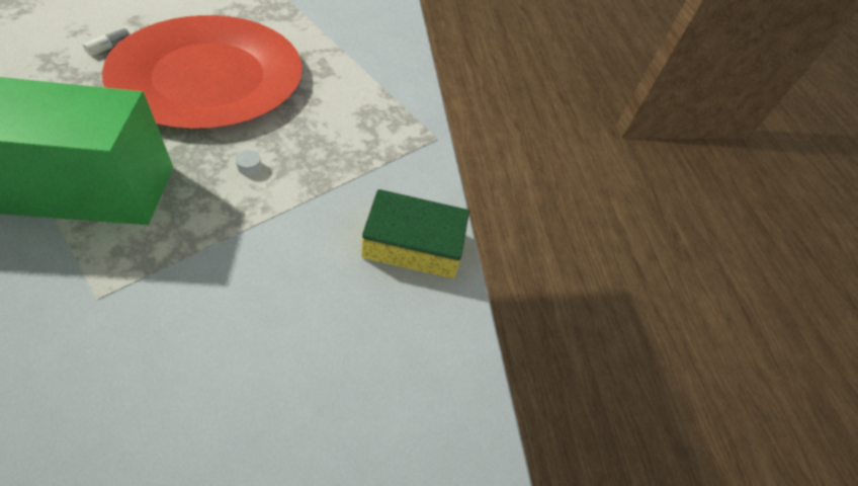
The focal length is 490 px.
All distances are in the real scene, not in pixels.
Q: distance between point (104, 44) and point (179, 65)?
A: 8.6 cm
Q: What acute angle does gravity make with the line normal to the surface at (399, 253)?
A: 89°
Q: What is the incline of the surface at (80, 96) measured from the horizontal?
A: 0°
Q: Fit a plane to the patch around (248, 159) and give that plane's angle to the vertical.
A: 90°
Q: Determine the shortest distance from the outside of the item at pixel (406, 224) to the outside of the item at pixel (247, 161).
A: 12.5 cm
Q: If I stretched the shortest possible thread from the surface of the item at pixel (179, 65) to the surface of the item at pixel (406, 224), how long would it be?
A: 16.8 cm
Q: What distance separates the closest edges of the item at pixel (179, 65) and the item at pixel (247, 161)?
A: 3.9 cm
